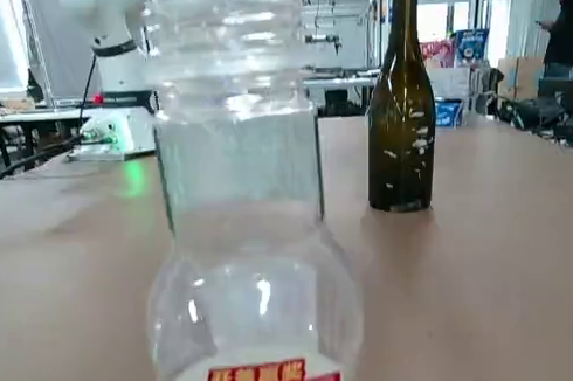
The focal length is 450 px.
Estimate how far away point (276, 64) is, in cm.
10.0
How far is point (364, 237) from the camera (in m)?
0.519
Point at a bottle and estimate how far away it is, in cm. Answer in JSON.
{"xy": [401, 108], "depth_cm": 55.2}
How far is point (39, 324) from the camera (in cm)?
36.5
